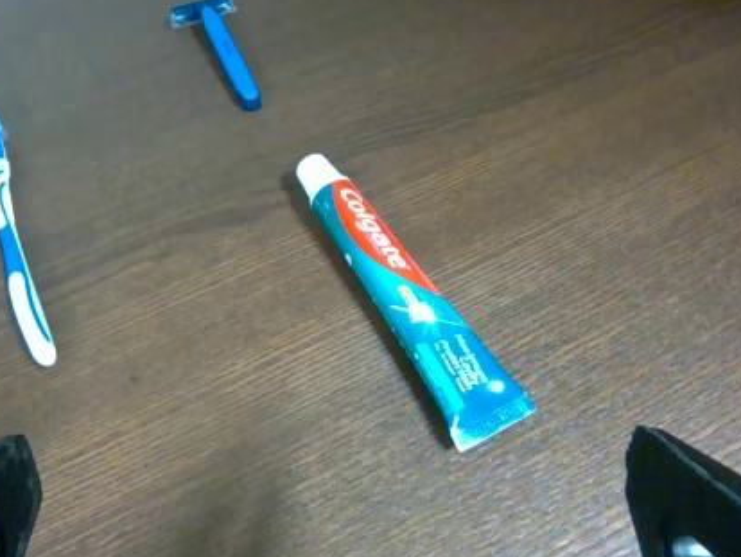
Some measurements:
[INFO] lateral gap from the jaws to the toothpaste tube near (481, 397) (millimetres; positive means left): -60
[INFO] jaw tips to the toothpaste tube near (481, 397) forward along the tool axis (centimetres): 9.7
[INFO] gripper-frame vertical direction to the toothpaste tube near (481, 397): down
